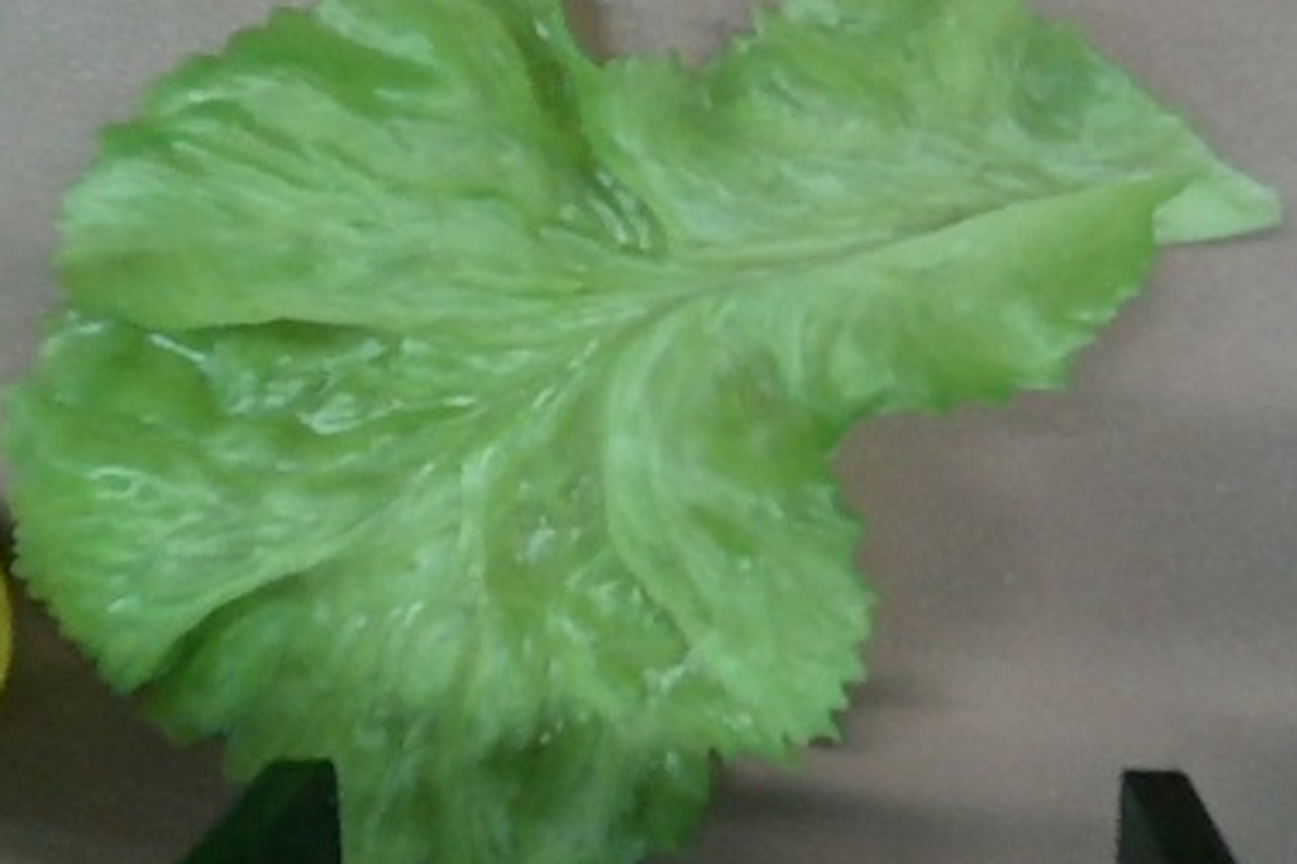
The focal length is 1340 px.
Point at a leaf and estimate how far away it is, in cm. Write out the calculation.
Location: (583, 452)
Edge pixels: (231, 43), (868, 590)
Apparent size = sqrt((868 - 231)**2 + (590 - 43)**2) = 840 px
Physical size ~ 10.2 cm
Depth = focal length * physical size / apparent size = 1340 * 10.2 / 840 = 16.3 cm
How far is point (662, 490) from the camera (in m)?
0.164
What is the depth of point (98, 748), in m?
0.188
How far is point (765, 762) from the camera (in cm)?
19.0
